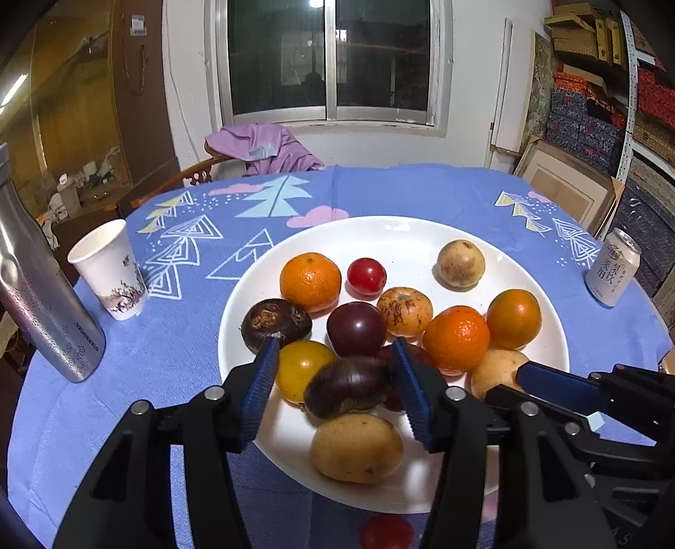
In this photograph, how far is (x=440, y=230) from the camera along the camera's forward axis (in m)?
0.253

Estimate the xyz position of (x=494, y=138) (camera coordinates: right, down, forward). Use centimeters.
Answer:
(86.4, -75.0, 111.2)

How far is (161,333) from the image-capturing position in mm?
191

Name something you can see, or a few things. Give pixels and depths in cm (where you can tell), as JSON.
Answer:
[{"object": "blue patterned cloth", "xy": [176, 339], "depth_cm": 18.8}, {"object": "white plate", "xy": [424, 230], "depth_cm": 25.8}, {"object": "drink can", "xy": [612, 268]}, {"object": "tan fruit", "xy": [358, 448], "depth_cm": 9.3}, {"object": "small red fruit", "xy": [386, 533]}, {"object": "steel bottle", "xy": [40, 292]}]

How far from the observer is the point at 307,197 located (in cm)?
36.9

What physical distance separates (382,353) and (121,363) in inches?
8.61

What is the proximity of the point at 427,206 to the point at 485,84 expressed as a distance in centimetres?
122.7

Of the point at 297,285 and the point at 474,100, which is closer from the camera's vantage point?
the point at 297,285

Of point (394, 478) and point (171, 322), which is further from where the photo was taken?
point (171, 322)

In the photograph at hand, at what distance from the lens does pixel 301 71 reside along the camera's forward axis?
101.2cm

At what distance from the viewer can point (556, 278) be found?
24.4 centimetres

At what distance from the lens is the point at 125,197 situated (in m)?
0.677

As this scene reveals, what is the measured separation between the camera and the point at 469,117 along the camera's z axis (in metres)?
1.063

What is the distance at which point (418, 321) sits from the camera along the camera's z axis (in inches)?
6.38

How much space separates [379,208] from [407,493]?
320 mm

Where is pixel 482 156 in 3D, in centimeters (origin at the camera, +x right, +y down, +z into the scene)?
(81.9, -66.4, 120.6)

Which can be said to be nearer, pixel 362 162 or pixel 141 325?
pixel 141 325

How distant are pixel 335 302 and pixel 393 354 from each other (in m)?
0.092
